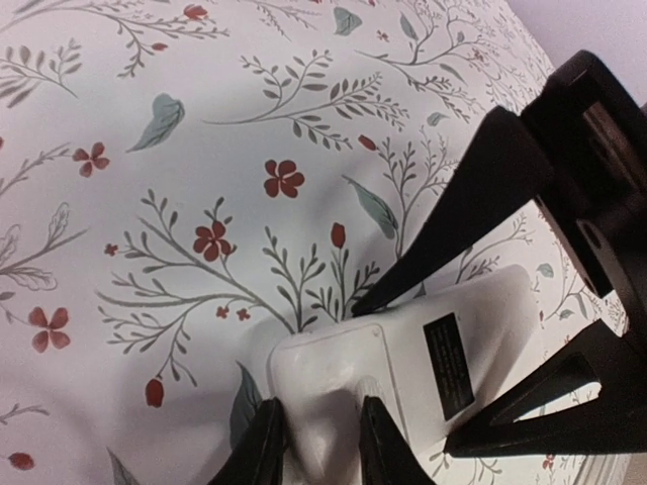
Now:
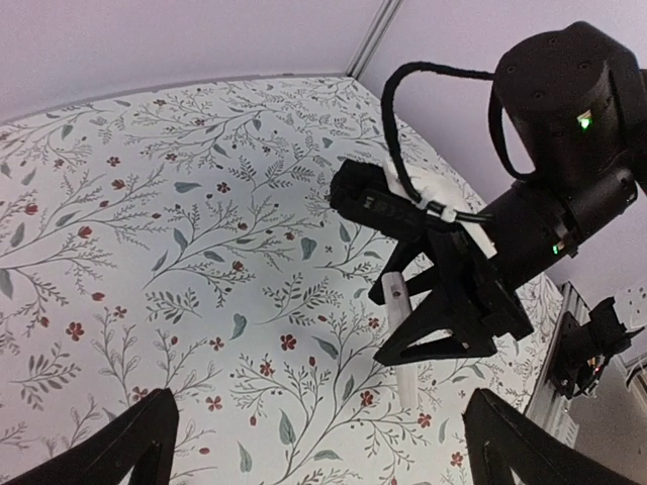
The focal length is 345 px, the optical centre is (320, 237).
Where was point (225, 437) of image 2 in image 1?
[76, 430]
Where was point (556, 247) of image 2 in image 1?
moved
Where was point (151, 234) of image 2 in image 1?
out of view
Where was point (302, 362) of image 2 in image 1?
[314, 235]
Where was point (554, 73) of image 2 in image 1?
moved
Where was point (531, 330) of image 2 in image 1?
moved
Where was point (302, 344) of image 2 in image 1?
[319, 188]
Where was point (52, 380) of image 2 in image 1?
out of view
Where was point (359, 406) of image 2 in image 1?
hidden
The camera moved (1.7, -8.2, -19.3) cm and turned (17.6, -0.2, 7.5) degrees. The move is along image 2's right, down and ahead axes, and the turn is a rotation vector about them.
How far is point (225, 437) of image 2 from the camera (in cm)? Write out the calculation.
Match in image 1: (76, 430)
Lens distortion: too large to triangulate
Depth ≈ 24.3 cm
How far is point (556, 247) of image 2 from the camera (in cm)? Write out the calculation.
Match in image 1: it moved, so can't triangulate
Depth ≈ 16.8 cm
